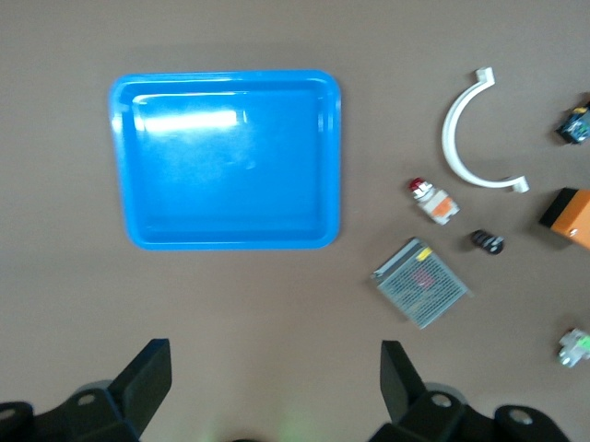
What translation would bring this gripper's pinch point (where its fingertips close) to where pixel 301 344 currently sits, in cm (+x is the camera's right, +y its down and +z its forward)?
(1.7, 15.3, 47.7)

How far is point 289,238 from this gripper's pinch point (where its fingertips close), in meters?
0.406

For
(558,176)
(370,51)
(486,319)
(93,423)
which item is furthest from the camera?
(486,319)

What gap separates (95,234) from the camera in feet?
1.940

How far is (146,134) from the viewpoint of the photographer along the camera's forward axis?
0.552 m

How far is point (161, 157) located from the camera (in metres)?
0.561

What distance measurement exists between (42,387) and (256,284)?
0.458 m

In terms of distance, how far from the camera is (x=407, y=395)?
4.52 inches

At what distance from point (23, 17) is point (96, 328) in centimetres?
50.1

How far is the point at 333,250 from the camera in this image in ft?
1.962

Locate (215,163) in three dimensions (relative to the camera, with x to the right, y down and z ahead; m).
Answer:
(-0.130, -0.097, 0.563)

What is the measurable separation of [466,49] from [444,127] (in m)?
0.115

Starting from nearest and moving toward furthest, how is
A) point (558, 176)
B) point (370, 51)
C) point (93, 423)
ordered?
point (93, 423) → point (370, 51) → point (558, 176)

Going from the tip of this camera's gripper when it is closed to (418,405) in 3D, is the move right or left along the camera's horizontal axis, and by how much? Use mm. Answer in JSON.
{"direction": "right", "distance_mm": 45}

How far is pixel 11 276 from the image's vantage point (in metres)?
0.610

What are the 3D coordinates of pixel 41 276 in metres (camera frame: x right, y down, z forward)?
(-0.441, 0.089, 0.610)

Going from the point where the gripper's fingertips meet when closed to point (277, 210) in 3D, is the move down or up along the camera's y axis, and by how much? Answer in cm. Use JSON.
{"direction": "up", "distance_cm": 8.6}

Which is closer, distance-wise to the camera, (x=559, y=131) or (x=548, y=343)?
(x=559, y=131)

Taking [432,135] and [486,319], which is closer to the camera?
[432,135]

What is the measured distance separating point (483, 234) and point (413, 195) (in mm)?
128

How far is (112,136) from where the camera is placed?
0.554 m

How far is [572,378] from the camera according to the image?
65.7 centimetres

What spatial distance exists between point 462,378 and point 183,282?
1.758 ft

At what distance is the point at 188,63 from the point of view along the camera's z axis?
1.730 ft

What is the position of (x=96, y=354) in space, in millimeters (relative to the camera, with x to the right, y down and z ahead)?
(-368, 238, 647)

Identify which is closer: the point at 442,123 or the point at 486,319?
the point at 442,123

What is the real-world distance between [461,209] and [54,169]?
25.91 inches
